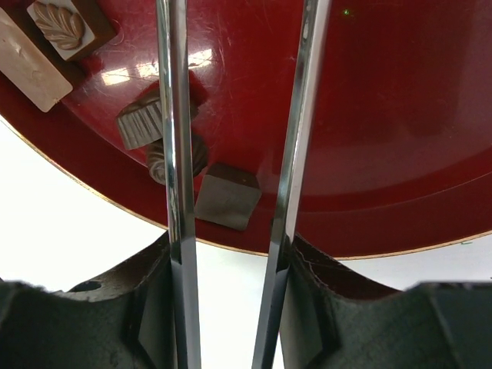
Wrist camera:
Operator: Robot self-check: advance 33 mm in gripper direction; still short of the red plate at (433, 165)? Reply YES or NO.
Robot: NO
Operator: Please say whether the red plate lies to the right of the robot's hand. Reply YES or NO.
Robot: YES
